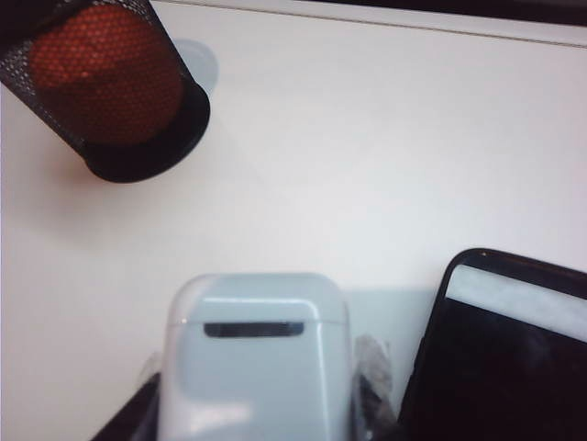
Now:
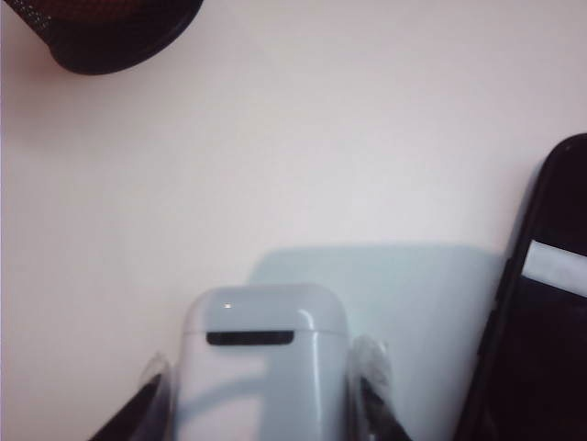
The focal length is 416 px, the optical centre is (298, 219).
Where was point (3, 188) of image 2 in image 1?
[49, 276]
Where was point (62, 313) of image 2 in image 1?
[102, 380]
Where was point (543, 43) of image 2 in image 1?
[456, 171]
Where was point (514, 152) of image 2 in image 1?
[433, 256]
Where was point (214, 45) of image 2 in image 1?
[217, 161]
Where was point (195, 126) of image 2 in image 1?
[203, 228]
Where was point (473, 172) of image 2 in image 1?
[405, 270]
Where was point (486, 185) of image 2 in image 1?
[414, 280]
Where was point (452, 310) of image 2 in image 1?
[389, 374]
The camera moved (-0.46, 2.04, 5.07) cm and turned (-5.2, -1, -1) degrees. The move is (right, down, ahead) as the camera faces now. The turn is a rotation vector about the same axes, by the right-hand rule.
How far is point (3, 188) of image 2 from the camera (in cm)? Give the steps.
Same point in image 1: (49, 276)
Lens distortion: small
With the camera's turn undone = (49, 276) rotated by (5.2, 1, 1) degrees = (60, 233)
Parallax in x = 60 - 3 = 57 px
Pixels from centre = 60 - 298 = -238 px
Depth = (focal length * move right - pixels from centre * move ahead) / parallax = (416 * (-0.46) - (-238) * 5.07) / 57 = (-191.36 - (-1206.66)) / 57 = 1015.3 / 57 = 17.8 cm
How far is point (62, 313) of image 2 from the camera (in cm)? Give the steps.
Same point in image 1: (102, 380)
Lens distortion: small
With the camera's turn undone = (102, 380) rotated by (5.2, 1, 1) degrees = (114, 334)
Parallax in x = 114 - 62 = 52 px
Pixels from centre = 114 - 298 = -184 px
Depth = (focal length * move right - pixels from centre * move ahead) / parallax = (416 * (-0.46) - (-184) * 5.07) / 52 = (-191.36 - (-932.88)) / 52 = 741.52 / 52 = 14.3 cm
